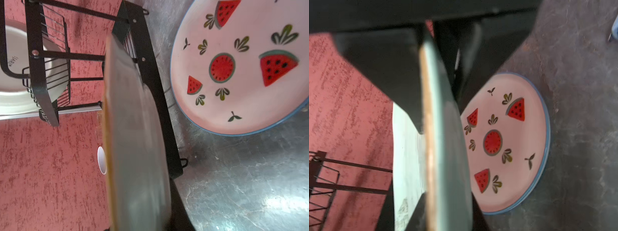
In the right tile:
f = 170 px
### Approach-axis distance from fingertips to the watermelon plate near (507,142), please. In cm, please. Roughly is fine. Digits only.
14

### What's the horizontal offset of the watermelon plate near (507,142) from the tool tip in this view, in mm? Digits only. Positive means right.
91

